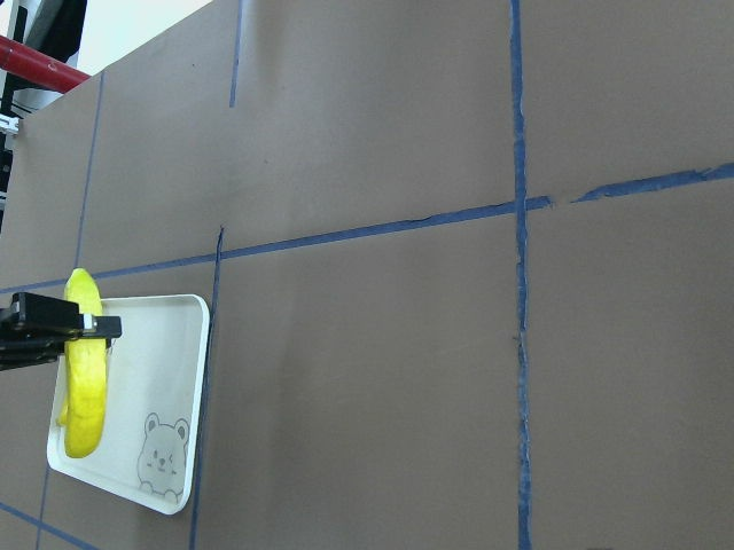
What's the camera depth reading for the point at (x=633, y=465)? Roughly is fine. Maybe 358 mm.
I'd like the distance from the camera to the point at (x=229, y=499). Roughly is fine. Roughly 592 mm.
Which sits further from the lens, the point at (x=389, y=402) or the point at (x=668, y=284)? I think the point at (x=389, y=402).
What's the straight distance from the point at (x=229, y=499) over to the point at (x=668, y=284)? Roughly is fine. Looks like 491 mm.
